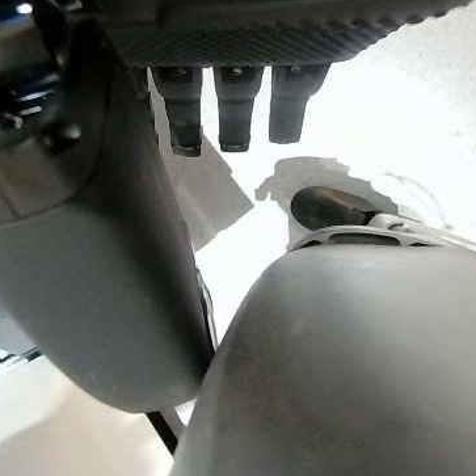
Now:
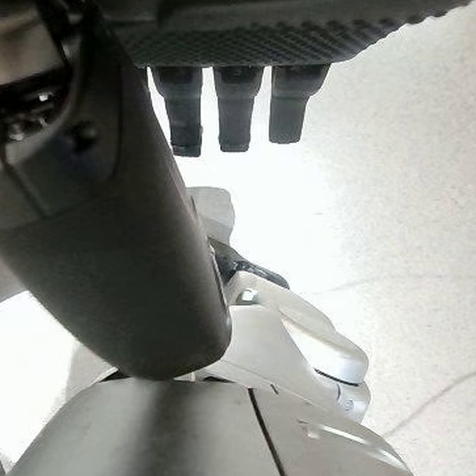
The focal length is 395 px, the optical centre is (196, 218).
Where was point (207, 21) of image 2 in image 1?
on the gripper
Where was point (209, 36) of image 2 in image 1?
on the gripper
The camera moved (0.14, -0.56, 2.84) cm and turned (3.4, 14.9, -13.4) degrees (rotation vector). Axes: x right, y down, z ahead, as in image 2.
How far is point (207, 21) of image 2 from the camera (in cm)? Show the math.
Match in image 1: it moves with the camera, so can't triangulate
Estimated depth ≈ 6.4 cm
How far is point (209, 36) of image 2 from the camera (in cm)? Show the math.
Match in image 1: it moves with the camera, so can't triangulate
Estimated depth ≈ 7.3 cm
